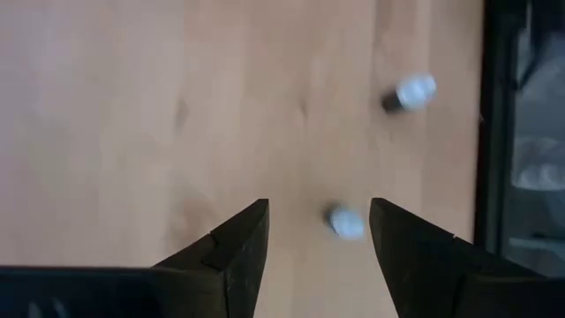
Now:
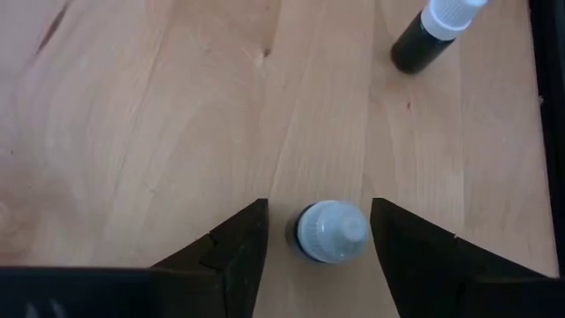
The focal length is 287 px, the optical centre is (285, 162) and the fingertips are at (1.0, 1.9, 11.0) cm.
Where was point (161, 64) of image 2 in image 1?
[243, 123]
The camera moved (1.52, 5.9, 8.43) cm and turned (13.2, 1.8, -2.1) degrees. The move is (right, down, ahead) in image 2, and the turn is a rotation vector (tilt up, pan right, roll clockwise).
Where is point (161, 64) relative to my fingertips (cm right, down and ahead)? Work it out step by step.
Same point in image 1: (243, 123)
Lens distortion: small
With the camera's turn undone = (243, 123) rotated by (-13.2, -1.8, 2.1) degrees = (234, 188)
Disparity in y = 188 − 64 = 124 px
Pixels from centre = 188 − 162 = 26 px
Depth = (focal length × move down − pixels from centre × move ahead) ÷ disparity = (287 × 5.9 − 26 × 8.43) ÷ 124 = (1693.3 − 219.18) ÷ 124 = 1474.12 ÷ 124 = 11.9 cm
Right of the camera = (x − centre x) × depth ÷ focal length = (161 − 285) × 11.9 ÷ 287 = -5.1 cm
Down from the camera = (y − centre y) × depth ÷ focal length = (64 − 162) × 11.9 ÷ 287 = -4.1 cm
Offset = (right, down, depth) − fingertips = (-5.1, -4.1, 11.9) − (1.0, 1.9, 11.0) = (-6.1, -6.0, 0.9) cm
Is that point where the fingertips would close? no
